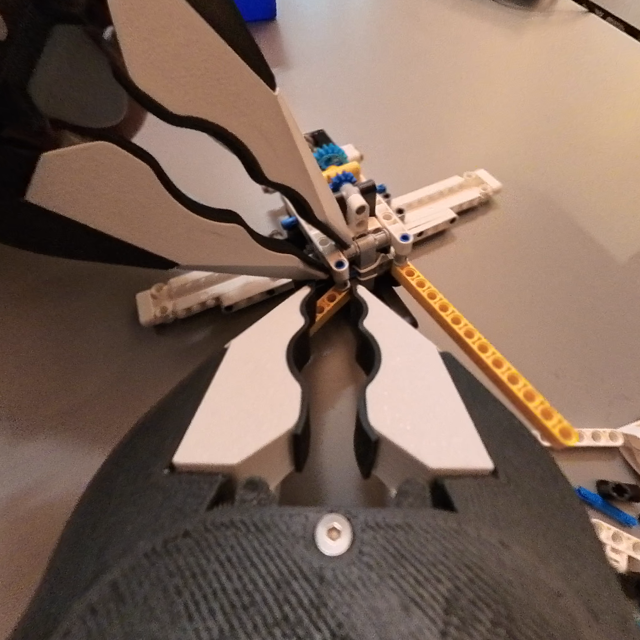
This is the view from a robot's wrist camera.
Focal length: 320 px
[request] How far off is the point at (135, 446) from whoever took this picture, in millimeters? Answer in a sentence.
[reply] The point at (135, 446) appears at a camera distance of 69 millimeters.
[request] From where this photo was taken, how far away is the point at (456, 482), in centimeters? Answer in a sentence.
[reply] Measured from the camera, the point at (456, 482) is 6.0 centimeters away.
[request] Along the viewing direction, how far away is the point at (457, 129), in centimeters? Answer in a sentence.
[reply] In camera coordinates, the point at (457, 129) has a depth of 23.8 centimeters.
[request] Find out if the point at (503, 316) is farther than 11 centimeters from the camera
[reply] Yes
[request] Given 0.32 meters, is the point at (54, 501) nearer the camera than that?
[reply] Yes
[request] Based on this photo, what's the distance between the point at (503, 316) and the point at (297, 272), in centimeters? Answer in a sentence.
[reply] The actual distance between the point at (503, 316) and the point at (297, 272) is close to 12.3 centimeters.
